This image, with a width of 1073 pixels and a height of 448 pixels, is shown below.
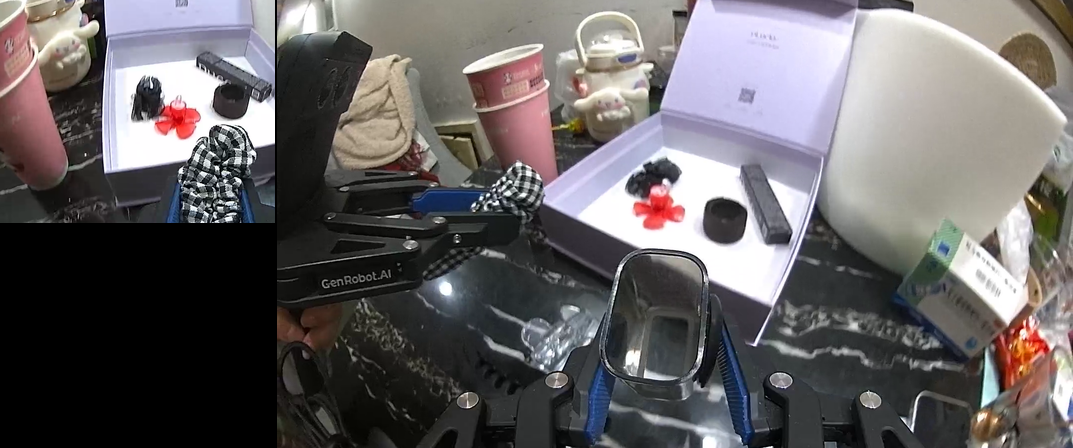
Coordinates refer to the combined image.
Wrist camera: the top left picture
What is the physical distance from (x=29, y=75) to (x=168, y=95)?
197 mm

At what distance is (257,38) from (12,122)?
1.105 feet

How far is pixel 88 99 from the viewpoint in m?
0.35

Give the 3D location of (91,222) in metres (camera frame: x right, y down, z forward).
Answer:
(-0.049, 0.104, 0.223)

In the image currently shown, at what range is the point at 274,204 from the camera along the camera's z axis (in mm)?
206

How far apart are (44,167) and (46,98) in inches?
2.55

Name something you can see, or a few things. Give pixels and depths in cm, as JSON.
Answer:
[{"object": "white character kettle", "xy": [53, 39], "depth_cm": 29.7}, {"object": "scrunchie", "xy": [212, 204], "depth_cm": 9.9}]

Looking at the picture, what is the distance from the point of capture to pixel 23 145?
0.651ft

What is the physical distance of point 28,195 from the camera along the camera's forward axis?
252mm

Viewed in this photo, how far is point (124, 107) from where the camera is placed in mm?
325

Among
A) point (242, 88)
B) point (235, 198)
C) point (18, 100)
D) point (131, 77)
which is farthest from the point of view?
point (131, 77)

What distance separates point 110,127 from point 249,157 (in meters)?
0.18

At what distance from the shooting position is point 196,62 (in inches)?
14.48

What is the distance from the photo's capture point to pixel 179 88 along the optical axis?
0.34m

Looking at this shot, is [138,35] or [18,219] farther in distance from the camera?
[138,35]

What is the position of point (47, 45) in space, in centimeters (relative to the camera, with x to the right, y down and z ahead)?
(-11.7, -8.0, 29.5)

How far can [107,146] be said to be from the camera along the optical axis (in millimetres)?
224

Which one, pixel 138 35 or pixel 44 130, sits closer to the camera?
pixel 44 130
